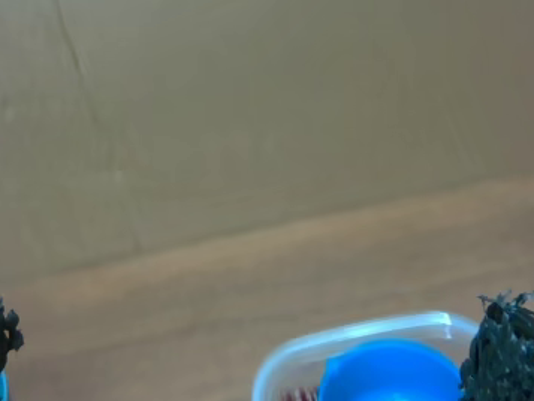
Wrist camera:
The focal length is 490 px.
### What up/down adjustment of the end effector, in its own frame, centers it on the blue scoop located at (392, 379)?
197 mm down

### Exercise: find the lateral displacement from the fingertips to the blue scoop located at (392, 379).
96 mm right

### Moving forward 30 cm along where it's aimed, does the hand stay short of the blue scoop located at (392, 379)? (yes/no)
No

